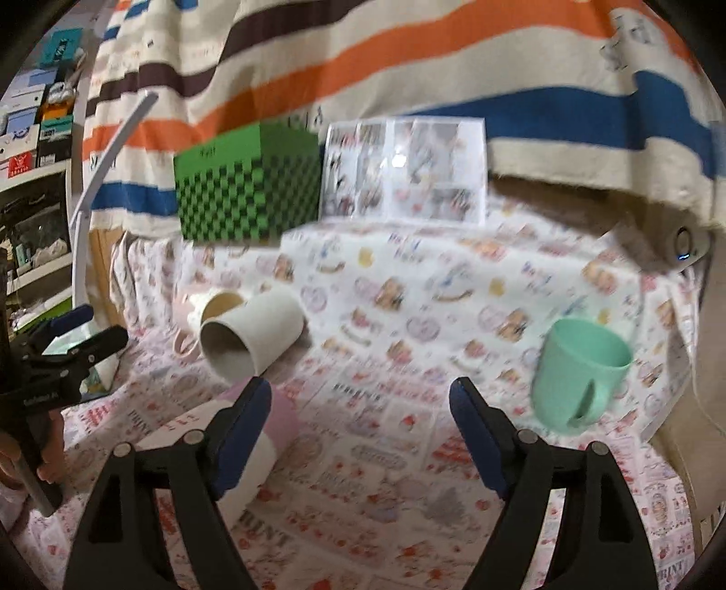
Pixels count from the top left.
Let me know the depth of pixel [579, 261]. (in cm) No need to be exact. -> 20 centimeters from the camera.
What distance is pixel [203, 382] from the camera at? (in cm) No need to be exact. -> 27 centimeters, roughly.
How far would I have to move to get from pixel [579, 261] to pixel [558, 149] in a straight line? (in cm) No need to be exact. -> I'd say 12 centimeters.
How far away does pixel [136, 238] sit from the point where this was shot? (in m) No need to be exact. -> Roughly 0.45 meters.
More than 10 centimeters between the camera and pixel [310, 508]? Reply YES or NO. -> YES
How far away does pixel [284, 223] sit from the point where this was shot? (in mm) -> It's roughly 304 millimeters from the lens.
